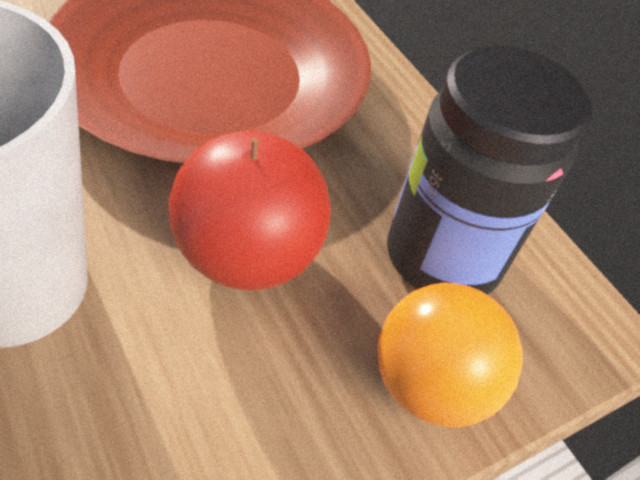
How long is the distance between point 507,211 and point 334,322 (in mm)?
93

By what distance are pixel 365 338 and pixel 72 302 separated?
0.129 meters

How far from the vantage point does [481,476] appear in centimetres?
26.1

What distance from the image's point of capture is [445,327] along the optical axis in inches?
9.26

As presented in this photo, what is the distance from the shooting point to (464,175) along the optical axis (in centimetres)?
24.4

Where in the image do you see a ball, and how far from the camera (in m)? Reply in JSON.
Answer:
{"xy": [450, 355], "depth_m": 0.232}

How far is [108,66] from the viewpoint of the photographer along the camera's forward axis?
1.232 ft

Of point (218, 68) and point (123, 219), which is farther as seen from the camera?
point (218, 68)

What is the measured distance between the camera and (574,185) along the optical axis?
2.670 ft

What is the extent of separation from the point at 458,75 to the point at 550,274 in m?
0.134

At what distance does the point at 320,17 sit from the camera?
0.414 meters

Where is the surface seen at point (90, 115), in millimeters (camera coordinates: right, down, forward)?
(-119, -64, 333)

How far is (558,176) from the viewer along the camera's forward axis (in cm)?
24.4

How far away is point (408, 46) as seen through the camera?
1035mm

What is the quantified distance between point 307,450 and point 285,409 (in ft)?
0.063

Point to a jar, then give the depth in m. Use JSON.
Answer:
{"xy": [486, 166], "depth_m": 0.239}

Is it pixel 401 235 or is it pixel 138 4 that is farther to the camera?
pixel 138 4

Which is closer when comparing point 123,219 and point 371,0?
point 123,219

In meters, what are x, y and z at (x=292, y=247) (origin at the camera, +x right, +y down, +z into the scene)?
(-0.011, 0.003, 0.262)
